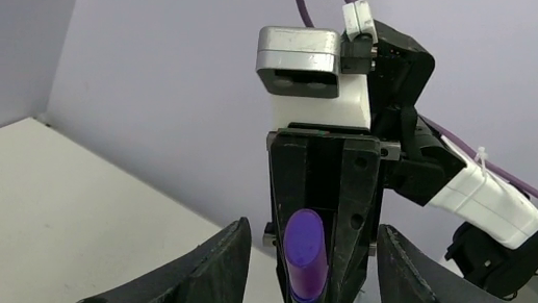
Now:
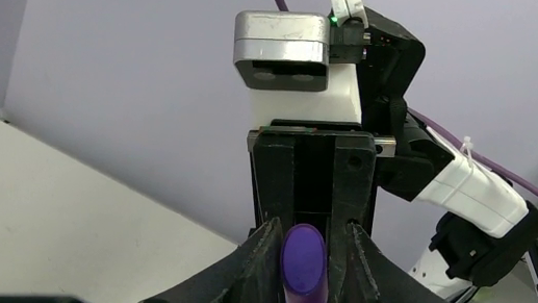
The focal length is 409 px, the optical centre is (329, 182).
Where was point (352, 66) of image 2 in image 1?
[363, 76]
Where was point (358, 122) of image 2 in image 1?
[367, 127]
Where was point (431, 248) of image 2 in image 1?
[447, 257]
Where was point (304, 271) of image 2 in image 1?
moved
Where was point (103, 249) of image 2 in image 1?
[131, 248]
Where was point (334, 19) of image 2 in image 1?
[347, 34]
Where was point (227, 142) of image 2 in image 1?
[251, 149]
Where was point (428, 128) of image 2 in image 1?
[442, 137]
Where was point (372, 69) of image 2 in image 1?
[382, 79]
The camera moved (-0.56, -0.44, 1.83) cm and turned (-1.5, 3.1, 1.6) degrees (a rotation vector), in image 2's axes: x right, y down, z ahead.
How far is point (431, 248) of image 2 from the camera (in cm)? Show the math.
Same point in image 1: (447, 257)
Lens distortion: small
Corrected for the turn = (447, 257) rotated by (1.5, -3.1, -1.6) degrees = (425, 242)
Shift in x = 425 − 431 = -6 px, too small to triangulate
Estimated depth ≈ 54.7 cm
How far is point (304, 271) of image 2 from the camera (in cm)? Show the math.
Same point in image 1: it moved, so can't triangulate
Estimated depth ≈ 13.3 cm
